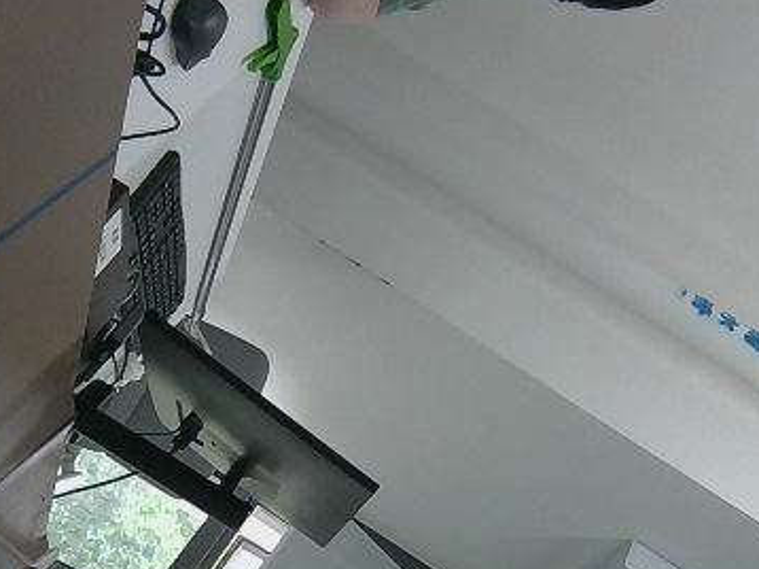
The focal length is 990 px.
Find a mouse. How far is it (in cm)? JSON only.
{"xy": [200, 15], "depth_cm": 102.3}
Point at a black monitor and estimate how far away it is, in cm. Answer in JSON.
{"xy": [266, 461], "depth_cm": 120.7}
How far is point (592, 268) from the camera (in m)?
2.509
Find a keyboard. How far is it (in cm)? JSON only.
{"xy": [157, 207], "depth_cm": 126.8}
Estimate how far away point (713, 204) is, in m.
2.630
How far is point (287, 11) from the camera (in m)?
1.280
